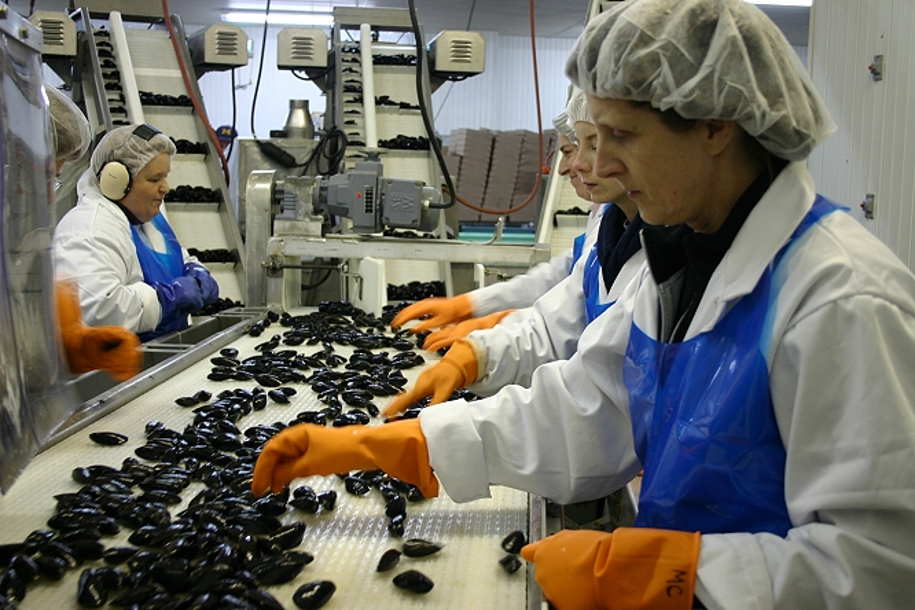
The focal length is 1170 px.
Need to know the nearer one: the gray machine housing at (377, 199) or the blue plastic apron at (710, 419).
A: the blue plastic apron B: the gray machine housing
Answer:
A
What's the range from the camera to the orange rubber glove at (345, 455)?
A: 1.74 m B: 3.82 m C: 8.38 m
Answer:
A
Could you estimate how far the woman wearing hairnet at (558, 304) is from the camera?
A: 4.73 m B: 2.54 m C: 8.80 m
Answer:
B
For this image, determine the depth of the spot at pixel (803, 432).
A: 1.46 m B: 1.00 m C: 0.69 m D: 2.14 m
Answer:
A
Depth to the spot at pixel (783, 510), please.
A: 4.30 m B: 7.22 m C: 1.52 m D: 2.56 m
Answer:
C
Out of the spot at pixel (785, 493) and the spot at pixel (401, 226), which one is the farther away?
A: the spot at pixel (401, 226) B: the spot at pixel (785, 493)
Answer:
A
